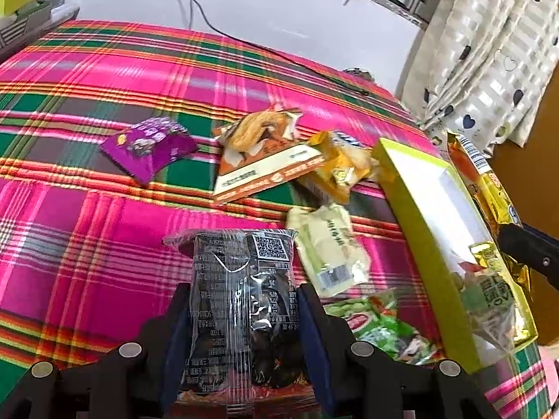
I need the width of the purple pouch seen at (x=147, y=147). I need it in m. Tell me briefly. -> Around 0.058 m, I'd say.
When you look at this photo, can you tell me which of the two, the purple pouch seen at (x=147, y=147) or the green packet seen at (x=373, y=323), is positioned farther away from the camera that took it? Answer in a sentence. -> The purple pouch is more distant.
